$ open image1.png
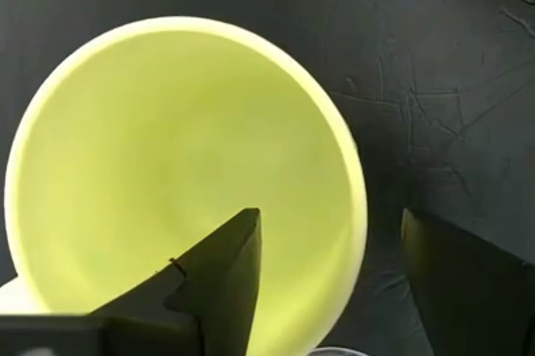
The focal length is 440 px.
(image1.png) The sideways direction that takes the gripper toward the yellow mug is left.
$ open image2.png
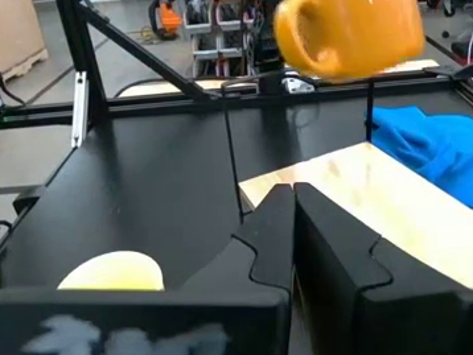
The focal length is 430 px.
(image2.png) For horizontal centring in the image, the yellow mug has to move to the left.
